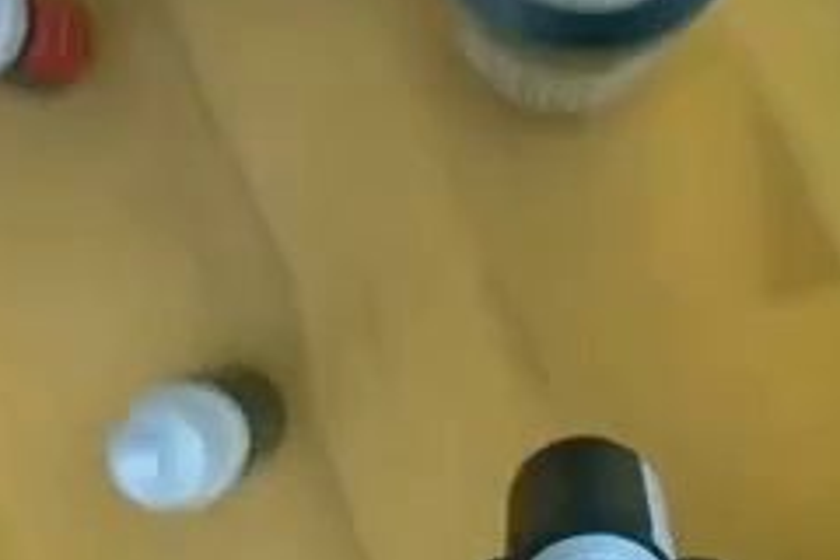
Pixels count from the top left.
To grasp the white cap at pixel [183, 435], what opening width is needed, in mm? ~20 mm
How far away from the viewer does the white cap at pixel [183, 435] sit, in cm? ~16.2 cm
